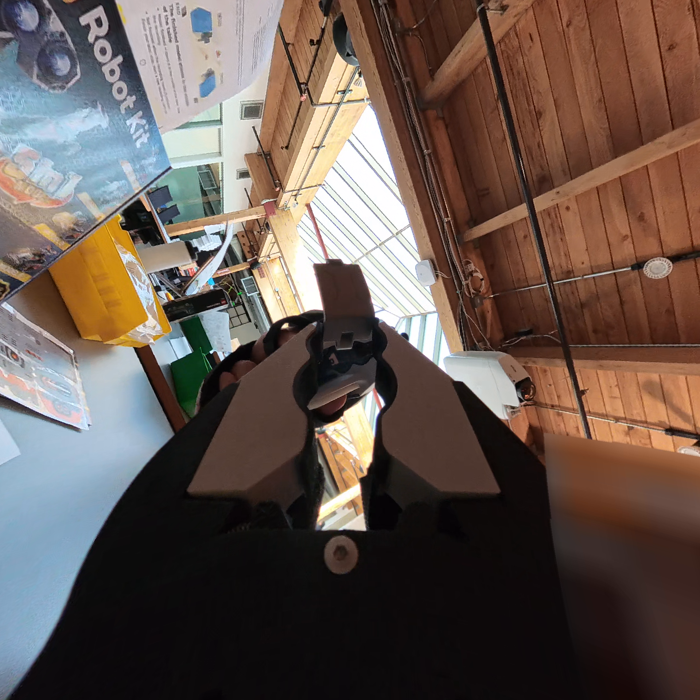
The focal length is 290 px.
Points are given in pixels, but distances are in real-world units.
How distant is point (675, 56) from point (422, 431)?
2.681m

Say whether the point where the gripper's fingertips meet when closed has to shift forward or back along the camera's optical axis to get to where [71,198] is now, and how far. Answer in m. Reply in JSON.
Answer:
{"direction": "forward", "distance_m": 0.096}

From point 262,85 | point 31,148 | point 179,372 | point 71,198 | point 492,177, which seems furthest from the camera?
point 262,85

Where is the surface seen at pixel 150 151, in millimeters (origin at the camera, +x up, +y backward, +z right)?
(193, -286, -195)

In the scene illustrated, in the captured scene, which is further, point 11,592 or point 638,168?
point 638,168

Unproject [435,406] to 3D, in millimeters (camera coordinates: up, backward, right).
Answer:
(-16, -85, 25)

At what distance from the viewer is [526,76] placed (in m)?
2.095

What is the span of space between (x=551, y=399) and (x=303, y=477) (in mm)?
3495

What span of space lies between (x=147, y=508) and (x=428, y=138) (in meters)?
3.332

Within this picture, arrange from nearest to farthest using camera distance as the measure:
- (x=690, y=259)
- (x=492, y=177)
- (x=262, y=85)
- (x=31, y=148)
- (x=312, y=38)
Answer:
(x=31, y=148)
(x=690, y=259)
(x=492, y=177)
(x=312, y=38)
(x=262, y=85)

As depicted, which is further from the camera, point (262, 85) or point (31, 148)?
point (262, 85)

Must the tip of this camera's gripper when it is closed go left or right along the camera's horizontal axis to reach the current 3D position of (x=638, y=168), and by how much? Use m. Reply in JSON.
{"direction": "right", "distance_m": 1.755}

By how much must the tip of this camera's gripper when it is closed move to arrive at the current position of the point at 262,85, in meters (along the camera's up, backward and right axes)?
(4.341, -4.690, -1.439)

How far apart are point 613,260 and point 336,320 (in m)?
2.749

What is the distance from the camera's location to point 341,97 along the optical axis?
388.0 centimetres

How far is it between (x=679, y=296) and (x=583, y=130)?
124.0cm

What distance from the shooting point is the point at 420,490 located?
0.065 metres

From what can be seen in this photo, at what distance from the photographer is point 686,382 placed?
1.958 meters

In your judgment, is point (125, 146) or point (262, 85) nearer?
point (125, 146)

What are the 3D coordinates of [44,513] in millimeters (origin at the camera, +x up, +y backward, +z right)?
(-150, -269, -280)

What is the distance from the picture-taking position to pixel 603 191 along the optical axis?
6.477ft

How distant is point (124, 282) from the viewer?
1.624ft

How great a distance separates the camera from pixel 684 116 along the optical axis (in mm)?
1569

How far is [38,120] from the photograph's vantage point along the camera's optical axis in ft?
0.631

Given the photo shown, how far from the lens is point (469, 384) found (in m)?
2.534

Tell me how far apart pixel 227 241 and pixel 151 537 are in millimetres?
1653

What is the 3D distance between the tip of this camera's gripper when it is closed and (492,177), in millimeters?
3116
